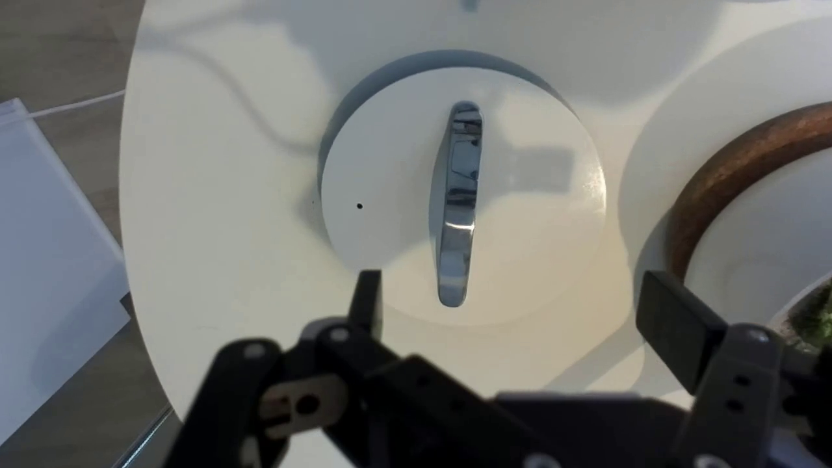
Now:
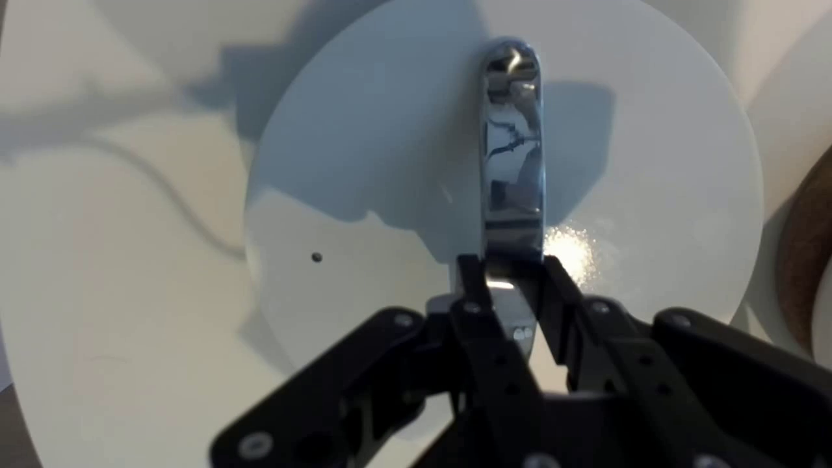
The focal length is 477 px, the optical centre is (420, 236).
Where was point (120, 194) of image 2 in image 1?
[202, 220]
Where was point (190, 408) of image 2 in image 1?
hidden
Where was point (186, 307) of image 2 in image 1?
[252, 291]
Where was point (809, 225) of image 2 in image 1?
[682, 225]
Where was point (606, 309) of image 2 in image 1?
on the gripper
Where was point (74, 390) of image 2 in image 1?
[183, 347]
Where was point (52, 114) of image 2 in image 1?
[154, 172]
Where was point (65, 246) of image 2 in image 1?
[169, 255]
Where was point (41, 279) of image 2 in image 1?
[155, 277]
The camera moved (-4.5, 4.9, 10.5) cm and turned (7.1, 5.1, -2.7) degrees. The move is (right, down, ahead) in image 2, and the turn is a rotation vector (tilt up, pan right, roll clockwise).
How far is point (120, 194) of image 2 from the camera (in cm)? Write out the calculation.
Same point in image 1: (202, 220)
Lens distortion: small
Corrected for the turn = (202, 220) rotated by (-7.1, -5.1, 2.7) degrees = (147, 268)
Disparity in y = 268 - 194 = 74 px
Pixels from centre = 268 - 236 = 32 px
Depth = (focal length * move down - pixels from centre * move ahead) / disparity = (477 * 4.9 - 32 * 10.5) / 74 = (2337.3 - 336) / 74 = 2001.3 / 74 = 27.0 cm
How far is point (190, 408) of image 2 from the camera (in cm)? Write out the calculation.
Same point in image 1: hidden, so can't triangulate
Estimated depth ≈ 31.9 cm
